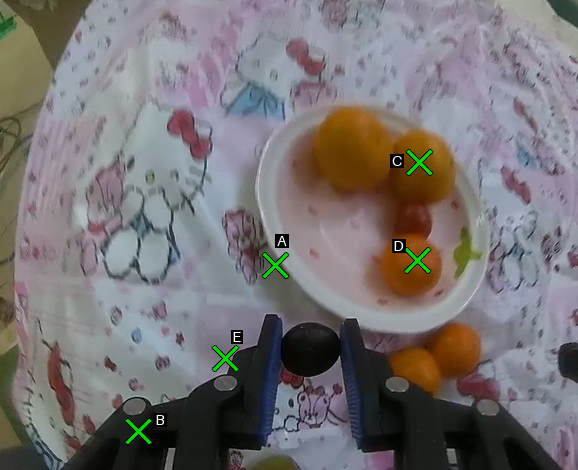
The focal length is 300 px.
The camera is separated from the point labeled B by fifty-six millimetres.
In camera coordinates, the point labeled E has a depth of one hundred seventy-six millimetres.
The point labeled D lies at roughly one hundred ninety-one millimetres from the camera.
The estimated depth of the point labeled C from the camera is two hundred eleven millimetres.
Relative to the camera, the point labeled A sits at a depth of two hundred three millimetres.
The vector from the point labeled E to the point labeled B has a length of one hundred twenty-three millimetres.
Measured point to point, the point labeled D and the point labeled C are seventy-six millimetres apart.
